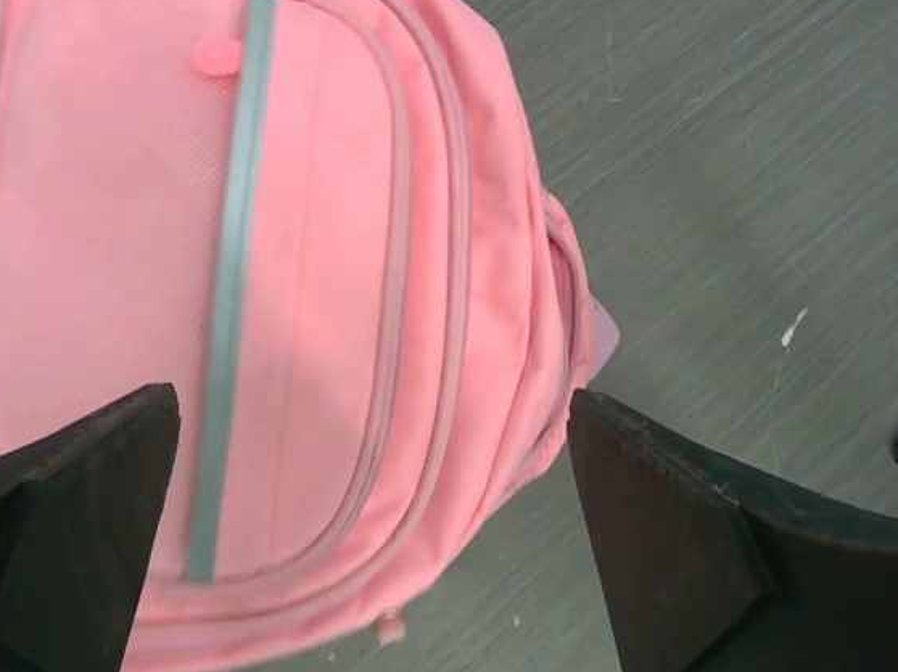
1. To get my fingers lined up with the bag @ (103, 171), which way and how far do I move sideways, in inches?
Left 4 inches.
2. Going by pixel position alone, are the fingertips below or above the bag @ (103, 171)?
Below.
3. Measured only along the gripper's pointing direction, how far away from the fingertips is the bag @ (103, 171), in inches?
5 inches.
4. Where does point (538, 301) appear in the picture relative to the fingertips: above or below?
Above.
